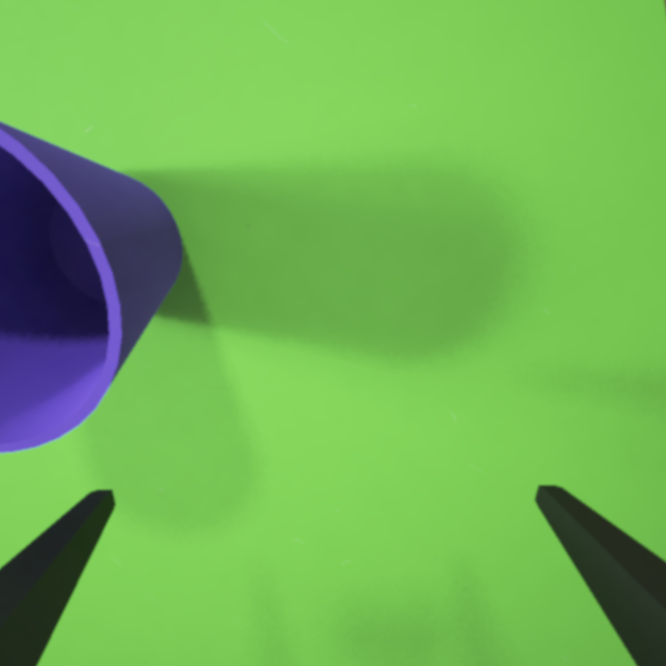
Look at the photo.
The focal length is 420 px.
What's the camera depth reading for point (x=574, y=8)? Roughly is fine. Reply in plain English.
Point (x=574, y=8) has a depth from the camera of 0.18m.
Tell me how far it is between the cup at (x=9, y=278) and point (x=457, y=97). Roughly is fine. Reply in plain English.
The estimated distance from point (x=457, y=97) to the cup at (x=9, y=278) is 0.20m.
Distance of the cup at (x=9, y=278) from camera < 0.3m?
yes
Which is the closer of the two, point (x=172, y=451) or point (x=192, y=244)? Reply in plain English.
Depth-wise, of point (x=172, y=451) and point (x=192, y=244), the nearer is point (x=192, y=244).
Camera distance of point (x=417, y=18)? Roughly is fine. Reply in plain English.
Judging by eye, point (x=417, y=18) is 0.17m from the camera.
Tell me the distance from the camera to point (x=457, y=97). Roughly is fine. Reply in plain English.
Point (x=457, y=97) appears at a camera distance of 0.18m.
